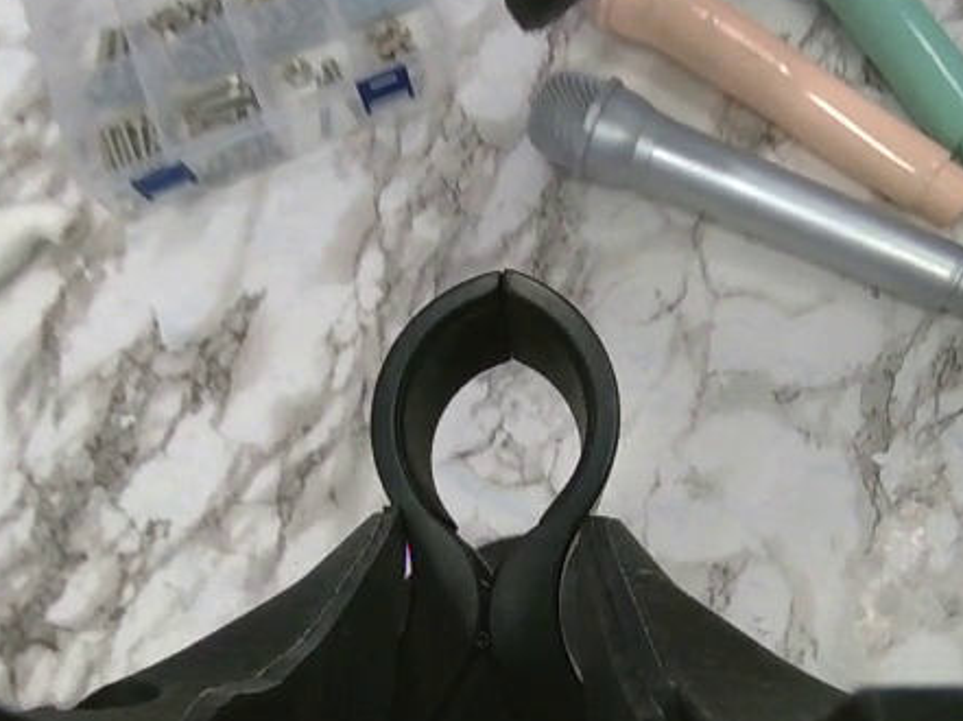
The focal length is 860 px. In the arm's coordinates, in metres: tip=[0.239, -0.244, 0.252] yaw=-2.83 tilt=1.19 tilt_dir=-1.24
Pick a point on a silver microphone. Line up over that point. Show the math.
Silver microphone: at (597, 127)
Going straight down, the gripper lands at: (554, 644)
Offset right in the image ≈ 0.024 m
Offset up in the image ≈ 0.229 m
Image right, in the arm's axes = (cos(yaw), sin(yaw)) = (cos(-2.83), sin(-2.83)) = (-0.952, -0.307)
Image up, in the arm's axes = (-sin(yaw), cos(yaw)) = (0.307, -0.952)
Move = offset right × image right + offset up × image up = 0.024 × (-0.952, -0.307) + 0.229 × (0.307, -0.952) = (0.047, -0.225) m
Target = tip + move = (0.239, -0.244) + (0.047, -0.225) = (0.286, -0.469) m
Length of the move = √(0.047² + (-0.225)²) = 0.230 m
Already lined up (within 0.02 m)? 0.230 ≥ 0.02, so no
